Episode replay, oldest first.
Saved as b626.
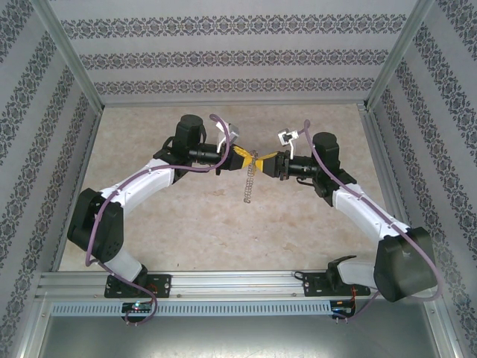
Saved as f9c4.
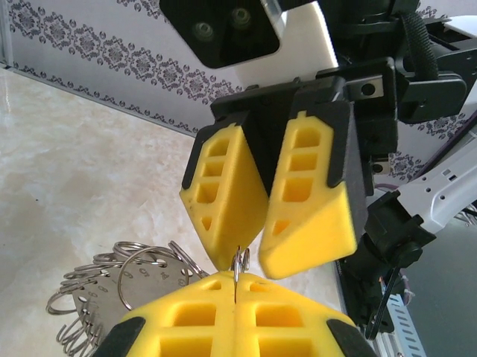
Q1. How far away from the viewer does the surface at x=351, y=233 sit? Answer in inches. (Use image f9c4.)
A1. 4.1 inches

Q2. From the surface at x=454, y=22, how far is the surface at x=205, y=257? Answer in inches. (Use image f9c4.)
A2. 14.3 inches

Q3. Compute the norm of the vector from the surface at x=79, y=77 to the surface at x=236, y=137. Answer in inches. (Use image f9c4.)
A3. 25.9 inches

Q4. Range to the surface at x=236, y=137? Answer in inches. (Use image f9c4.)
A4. 5.3 inches

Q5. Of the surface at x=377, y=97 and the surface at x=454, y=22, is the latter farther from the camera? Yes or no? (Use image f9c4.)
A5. yes

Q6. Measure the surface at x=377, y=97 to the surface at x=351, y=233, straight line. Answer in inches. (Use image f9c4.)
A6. 2.7 inches

